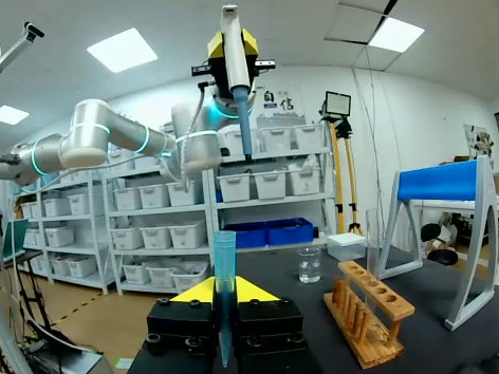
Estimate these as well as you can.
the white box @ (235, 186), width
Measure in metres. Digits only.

0.24

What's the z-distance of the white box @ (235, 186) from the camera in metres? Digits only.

1.97

